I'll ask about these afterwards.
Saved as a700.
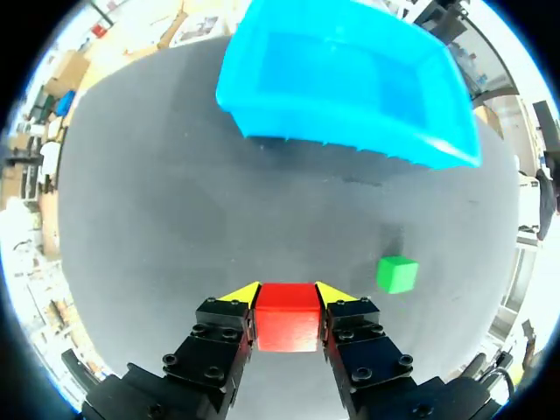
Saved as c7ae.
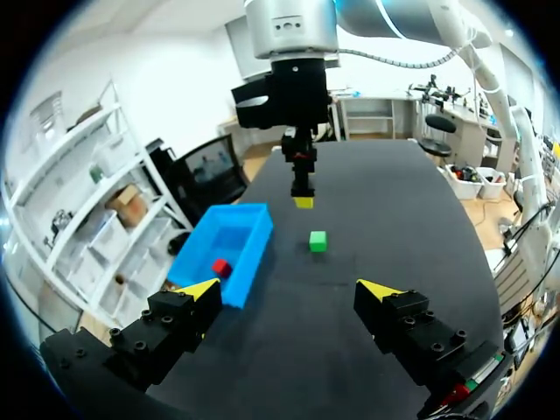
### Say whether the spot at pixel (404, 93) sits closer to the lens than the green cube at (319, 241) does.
No

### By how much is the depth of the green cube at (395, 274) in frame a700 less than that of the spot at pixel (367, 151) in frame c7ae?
50.9cm

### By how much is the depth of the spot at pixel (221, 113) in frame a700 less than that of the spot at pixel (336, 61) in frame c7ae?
193.2cm

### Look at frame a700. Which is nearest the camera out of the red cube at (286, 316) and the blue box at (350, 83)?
The red cube

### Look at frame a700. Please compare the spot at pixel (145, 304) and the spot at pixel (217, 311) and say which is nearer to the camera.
The spot at pixel (217, 311)

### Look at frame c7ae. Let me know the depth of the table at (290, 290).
About 31.6cm

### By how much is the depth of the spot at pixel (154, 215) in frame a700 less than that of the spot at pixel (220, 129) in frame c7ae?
227.2cm

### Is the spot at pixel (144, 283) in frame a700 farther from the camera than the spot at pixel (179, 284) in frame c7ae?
No

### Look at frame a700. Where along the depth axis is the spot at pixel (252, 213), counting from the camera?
About 15.8cm

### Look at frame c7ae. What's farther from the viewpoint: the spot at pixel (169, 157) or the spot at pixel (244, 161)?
The spot at pixel (244, 161)

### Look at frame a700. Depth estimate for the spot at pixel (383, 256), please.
About 17.1cm

